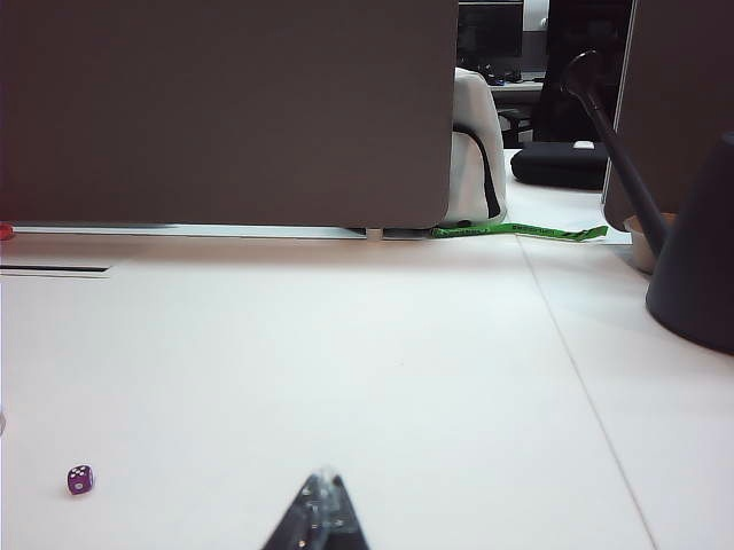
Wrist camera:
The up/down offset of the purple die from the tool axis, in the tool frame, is 0.192 m down.
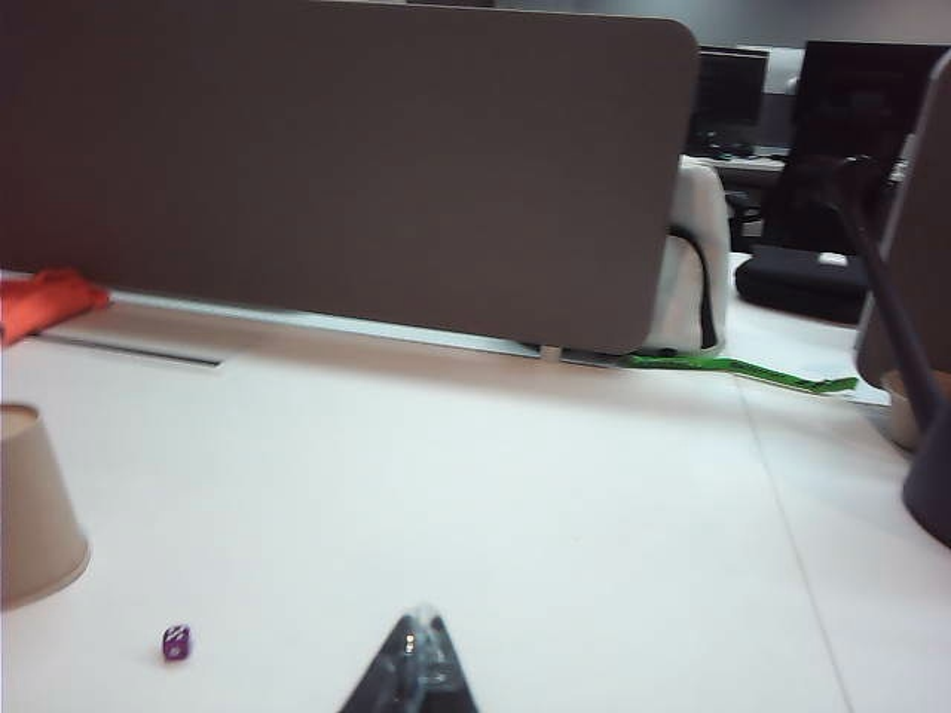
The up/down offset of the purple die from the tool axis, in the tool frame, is 0.216 m down.
